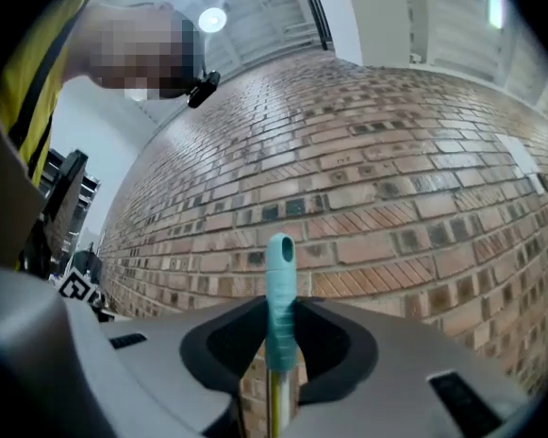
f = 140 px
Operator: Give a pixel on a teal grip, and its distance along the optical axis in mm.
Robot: (281,293), 99 mm
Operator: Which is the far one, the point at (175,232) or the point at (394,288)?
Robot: the point at (175,232)
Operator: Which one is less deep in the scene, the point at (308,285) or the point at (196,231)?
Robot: the point at (308,285)
